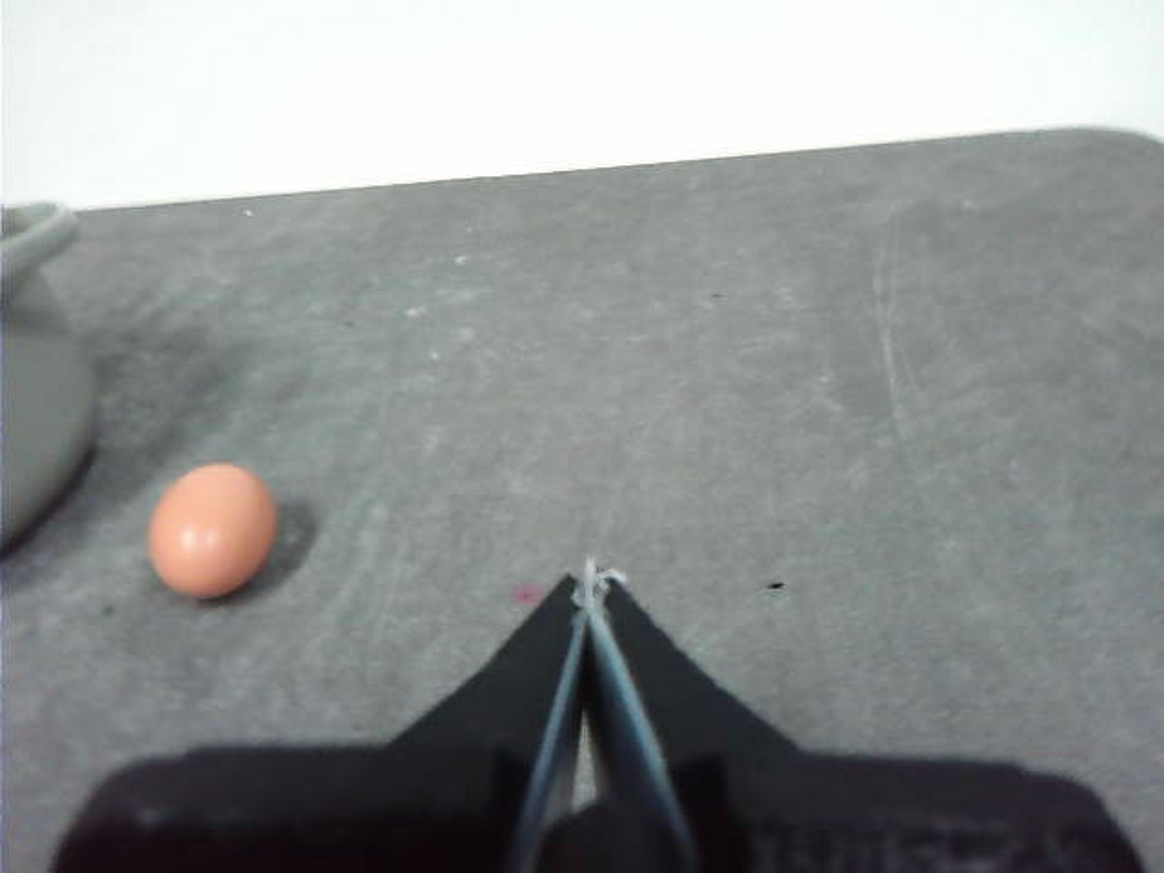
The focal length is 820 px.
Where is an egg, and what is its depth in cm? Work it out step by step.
Location: (211, 528)
Edges: (191, 595), (234, 465)
Size in pixels = √((234 - 191)² + (595 - 465)²) = 137 px
Real size ≈ 5.1 cm
Depth = focal length · real size / size in pixels = 820 · 5.1 / 137 = 30.5 cm
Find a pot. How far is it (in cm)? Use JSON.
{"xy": [33, 382], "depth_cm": 32.6}
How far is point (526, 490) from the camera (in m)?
0.346
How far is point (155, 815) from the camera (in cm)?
5.2
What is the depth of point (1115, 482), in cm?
31.7
